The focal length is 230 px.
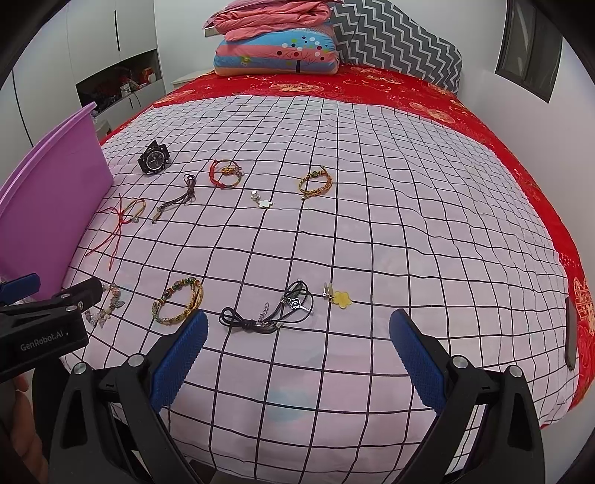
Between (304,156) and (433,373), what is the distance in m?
0.39

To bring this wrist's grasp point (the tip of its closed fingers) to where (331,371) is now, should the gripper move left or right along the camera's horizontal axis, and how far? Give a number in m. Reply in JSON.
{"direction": "right", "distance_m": 0.029}

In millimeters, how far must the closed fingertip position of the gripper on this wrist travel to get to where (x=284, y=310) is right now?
96

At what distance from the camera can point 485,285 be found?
0.23 meters

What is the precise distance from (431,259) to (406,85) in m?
1.35

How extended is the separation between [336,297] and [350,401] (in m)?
0.11

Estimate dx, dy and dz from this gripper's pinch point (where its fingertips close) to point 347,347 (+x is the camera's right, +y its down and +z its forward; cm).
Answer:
(4.5, 5.2, 7.2)

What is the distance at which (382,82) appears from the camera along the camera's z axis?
0.92 meters

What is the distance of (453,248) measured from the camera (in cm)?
27.4

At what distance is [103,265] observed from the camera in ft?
0.78

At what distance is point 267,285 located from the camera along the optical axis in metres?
0.23

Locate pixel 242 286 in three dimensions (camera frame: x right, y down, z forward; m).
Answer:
(-0.060, 0.034, 0.233)

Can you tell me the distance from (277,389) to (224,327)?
0.255 feet

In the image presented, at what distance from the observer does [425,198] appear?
1.087 feet

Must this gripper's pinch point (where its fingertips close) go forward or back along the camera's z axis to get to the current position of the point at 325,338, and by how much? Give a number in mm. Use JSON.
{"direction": "forward", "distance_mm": 77}

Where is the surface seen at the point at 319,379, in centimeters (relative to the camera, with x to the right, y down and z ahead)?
(1.8, 11.3, 18.3)

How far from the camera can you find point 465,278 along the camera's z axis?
0.24 metres

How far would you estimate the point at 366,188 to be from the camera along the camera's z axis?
1.100ft

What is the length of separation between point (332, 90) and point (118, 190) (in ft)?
2.61

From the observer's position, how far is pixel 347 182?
13.45 inches

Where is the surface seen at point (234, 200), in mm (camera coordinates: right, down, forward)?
(-93, -77, 315)

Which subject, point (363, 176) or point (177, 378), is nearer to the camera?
point (177, 378)

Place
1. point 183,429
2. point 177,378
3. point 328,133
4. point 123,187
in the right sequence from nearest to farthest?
point 177,378
point 183,429
point 123,187
point 328,133

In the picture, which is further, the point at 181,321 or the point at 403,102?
the point at 403,102

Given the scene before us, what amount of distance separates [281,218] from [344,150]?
22.3 cm

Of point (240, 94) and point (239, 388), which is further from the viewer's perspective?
point (240, 94)

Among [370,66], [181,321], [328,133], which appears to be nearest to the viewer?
[181,321]
